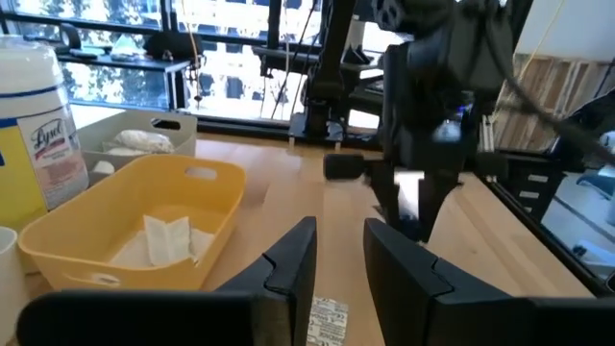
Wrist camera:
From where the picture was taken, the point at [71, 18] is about 3.01 m away.
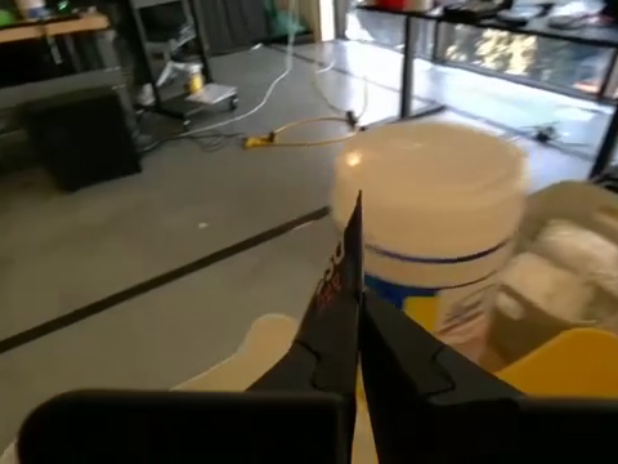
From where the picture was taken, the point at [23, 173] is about 2.71 m away.
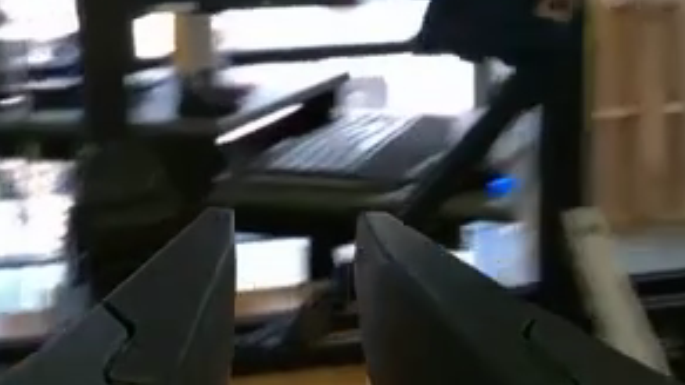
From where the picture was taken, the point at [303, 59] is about 3.48 m away.
